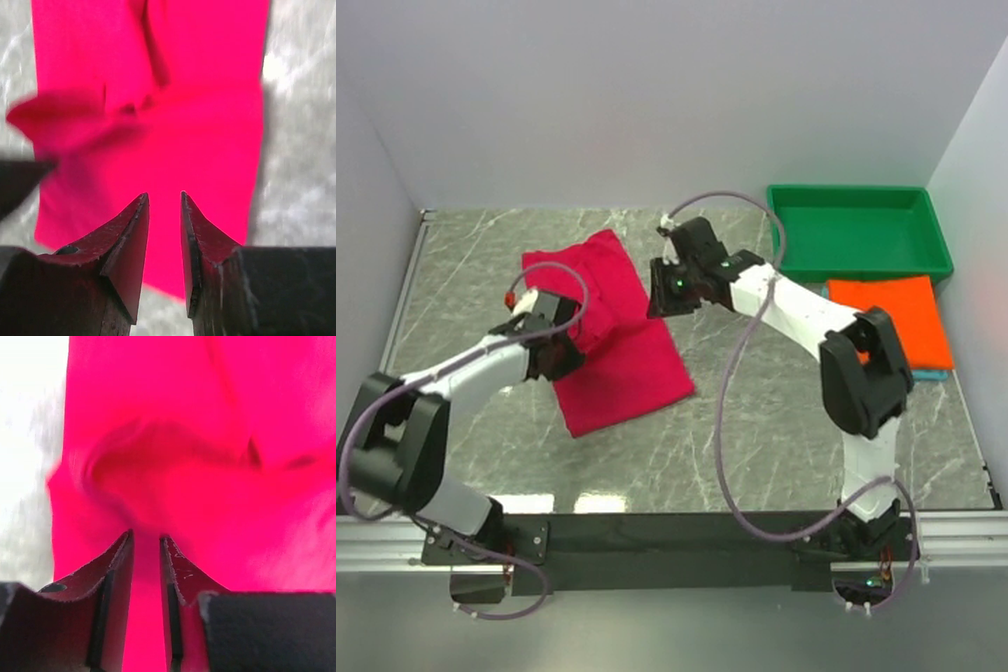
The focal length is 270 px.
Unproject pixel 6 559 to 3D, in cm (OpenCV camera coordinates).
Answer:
(-9.6, 3.3, 15.9)

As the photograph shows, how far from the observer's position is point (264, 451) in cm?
17.9

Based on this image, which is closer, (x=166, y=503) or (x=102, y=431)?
(x=102, y=431)

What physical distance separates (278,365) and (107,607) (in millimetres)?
166

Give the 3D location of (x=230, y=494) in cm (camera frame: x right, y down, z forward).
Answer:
(4.2, -0.6, 18.5)

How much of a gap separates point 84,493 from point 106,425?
3.9cm

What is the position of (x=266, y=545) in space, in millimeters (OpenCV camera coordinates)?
(75, 32, 210)

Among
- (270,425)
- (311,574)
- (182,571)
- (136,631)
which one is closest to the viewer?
(182,571)

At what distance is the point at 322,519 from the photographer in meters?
0.218

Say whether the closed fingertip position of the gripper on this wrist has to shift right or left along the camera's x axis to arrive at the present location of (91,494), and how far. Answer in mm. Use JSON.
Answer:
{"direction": "left", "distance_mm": 31}

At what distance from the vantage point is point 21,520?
15.3 cm

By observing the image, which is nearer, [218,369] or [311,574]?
[218,369]

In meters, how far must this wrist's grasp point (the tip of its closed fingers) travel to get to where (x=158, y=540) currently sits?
0.032

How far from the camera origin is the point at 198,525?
0.185 m

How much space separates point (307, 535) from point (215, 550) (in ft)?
0.263

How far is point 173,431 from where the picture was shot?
0.158m

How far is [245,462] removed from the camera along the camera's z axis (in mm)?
180

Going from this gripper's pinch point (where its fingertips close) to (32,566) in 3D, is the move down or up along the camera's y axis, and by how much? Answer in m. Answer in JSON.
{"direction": "down", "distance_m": 0.020}

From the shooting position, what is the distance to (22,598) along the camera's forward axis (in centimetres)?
3.3

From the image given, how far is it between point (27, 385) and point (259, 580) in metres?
0.206

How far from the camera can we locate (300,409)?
0.582ft

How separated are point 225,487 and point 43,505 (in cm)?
11.3

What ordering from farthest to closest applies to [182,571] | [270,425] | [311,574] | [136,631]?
[311,574], [136,631], [270,425], [182,571]

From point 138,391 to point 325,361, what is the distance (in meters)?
0.121

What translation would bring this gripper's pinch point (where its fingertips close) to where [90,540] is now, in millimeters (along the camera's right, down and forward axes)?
(-35, 3, 15)

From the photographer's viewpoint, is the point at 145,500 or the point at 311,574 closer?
the point at 145,500

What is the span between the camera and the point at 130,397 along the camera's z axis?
0.144 metres
